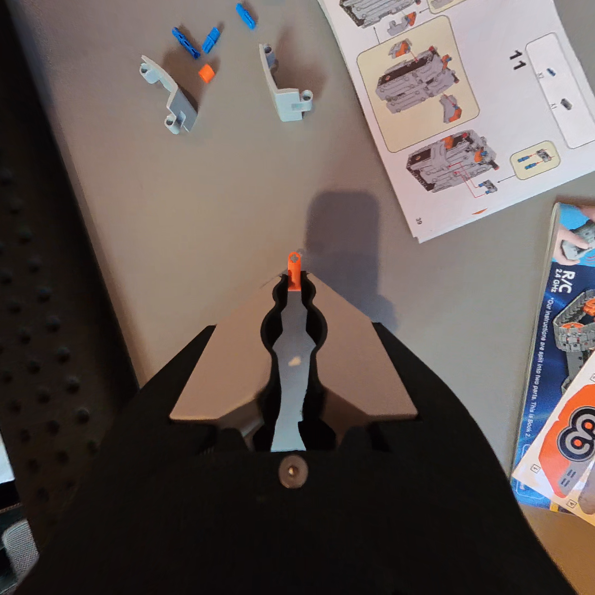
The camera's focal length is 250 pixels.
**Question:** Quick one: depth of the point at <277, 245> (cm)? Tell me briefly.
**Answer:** The point at <277, 245> is at a depth of 17.4 centimeters.

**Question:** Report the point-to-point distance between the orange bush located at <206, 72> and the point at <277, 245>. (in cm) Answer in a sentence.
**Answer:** The orange bush located at <206, 72> and the point at <277, 245> are 12.7 centimeters apart.

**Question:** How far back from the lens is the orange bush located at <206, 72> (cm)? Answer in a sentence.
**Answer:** The orange bush located at <206, 72> appears at a camera distance of 17.1 centimeters.

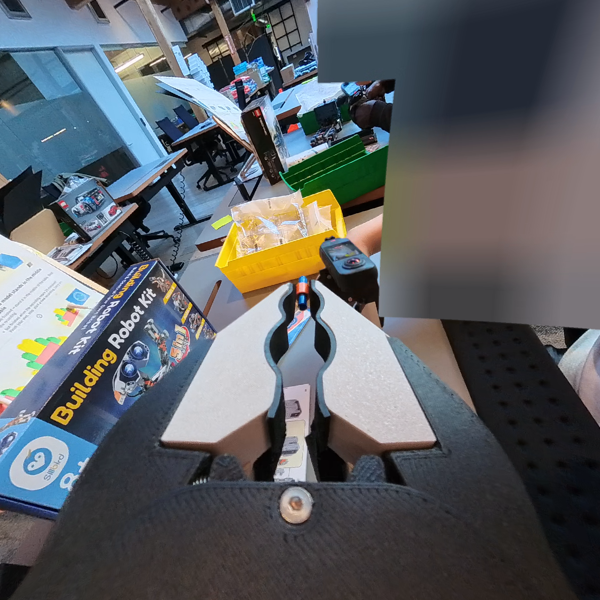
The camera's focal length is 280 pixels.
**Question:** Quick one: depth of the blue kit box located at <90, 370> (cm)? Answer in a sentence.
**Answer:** The blue kit box located at <90, 370> is at a depth of 31.8 centimeters.

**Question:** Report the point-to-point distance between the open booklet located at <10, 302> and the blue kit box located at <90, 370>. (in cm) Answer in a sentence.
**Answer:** The open booklet located at <10, 302> and the blue kit box located at <90, 370> are 19.8 centimeters apart.

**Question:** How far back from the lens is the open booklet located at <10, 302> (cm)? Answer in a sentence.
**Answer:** The open booklet located at <10, 302> appears at a camera distance of 39.6 centimeters.

